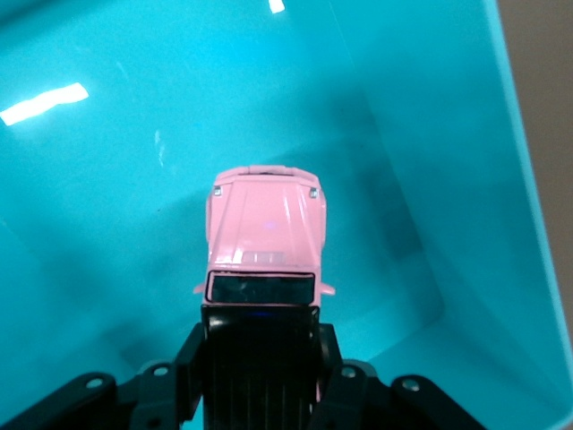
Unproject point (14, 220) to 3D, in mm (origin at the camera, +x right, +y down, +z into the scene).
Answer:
(-153, 2, 192)

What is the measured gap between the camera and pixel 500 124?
0.441 ft

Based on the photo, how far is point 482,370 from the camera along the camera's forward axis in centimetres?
23.0

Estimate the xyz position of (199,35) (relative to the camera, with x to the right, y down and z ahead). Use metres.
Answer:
(-0.049, -0.099, 0.189)

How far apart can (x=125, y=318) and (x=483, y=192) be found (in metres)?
0.22

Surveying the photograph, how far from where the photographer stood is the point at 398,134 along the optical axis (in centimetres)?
20.3

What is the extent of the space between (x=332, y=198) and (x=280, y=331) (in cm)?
11.9

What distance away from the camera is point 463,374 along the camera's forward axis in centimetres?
23.3

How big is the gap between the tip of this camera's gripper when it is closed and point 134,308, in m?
0.10

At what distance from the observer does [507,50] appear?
9.20 inches

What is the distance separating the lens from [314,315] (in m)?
0.13

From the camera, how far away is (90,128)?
7.43 inches

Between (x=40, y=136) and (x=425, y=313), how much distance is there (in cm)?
28.4

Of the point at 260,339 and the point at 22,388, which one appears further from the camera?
the point at 22,388

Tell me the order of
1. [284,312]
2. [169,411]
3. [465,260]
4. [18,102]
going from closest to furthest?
[169,411]
[284,312]
[18,102]
[465,260]

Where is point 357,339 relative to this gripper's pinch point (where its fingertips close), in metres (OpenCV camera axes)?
(0.064, 0.035, 0.102)

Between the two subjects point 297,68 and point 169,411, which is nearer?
point 169,411

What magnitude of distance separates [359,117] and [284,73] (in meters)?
0.05

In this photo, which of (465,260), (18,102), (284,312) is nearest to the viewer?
(284,312)

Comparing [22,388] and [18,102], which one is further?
[22,388]

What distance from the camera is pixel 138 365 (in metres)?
0.23

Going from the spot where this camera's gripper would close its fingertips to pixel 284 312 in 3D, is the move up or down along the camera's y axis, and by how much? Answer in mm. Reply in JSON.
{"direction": "up", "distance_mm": 23}

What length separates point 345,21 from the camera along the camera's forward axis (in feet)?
0.63

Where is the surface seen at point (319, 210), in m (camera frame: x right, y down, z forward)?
(0.013, -0.003, 0.144)

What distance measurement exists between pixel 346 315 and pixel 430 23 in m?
0.19

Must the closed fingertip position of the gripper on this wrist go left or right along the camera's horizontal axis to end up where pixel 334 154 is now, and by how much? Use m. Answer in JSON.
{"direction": "right", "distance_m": 0.040}

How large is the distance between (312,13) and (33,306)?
239 mm
